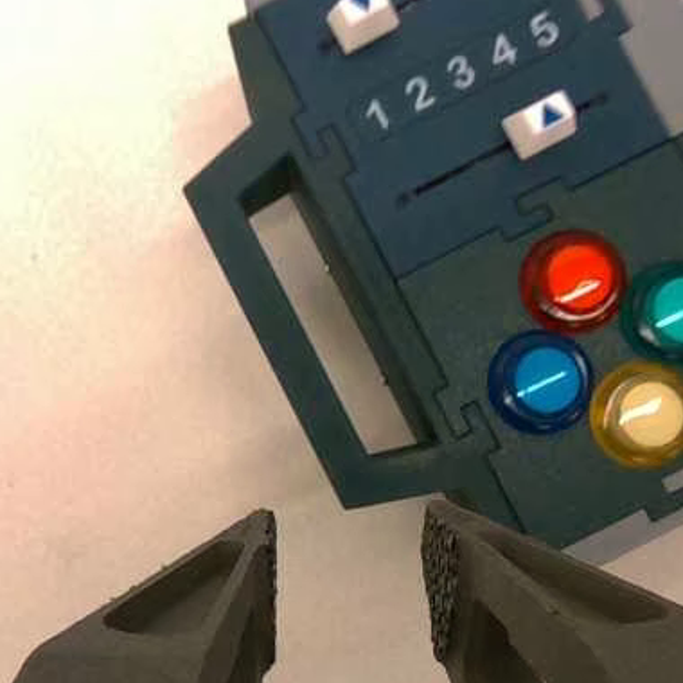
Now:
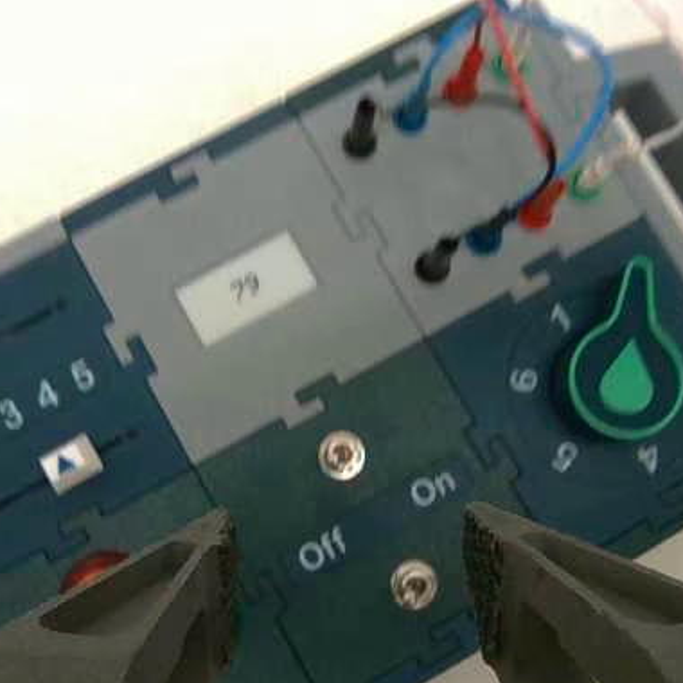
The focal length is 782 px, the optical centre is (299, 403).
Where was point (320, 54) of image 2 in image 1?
out of view
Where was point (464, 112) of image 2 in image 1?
out of view
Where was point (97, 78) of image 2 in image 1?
out of view
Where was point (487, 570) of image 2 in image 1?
on the gripper
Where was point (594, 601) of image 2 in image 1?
on the gripper
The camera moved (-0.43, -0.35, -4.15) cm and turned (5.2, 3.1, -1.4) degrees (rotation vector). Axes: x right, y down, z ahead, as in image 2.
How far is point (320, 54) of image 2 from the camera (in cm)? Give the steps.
In image 1: out of view, so can't triangulate
Depth by eye ~ 40.4 cm
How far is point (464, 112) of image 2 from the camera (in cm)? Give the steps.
In image 1: out of view, so can't triangulate
Depth by eye ~ 31.2 cm
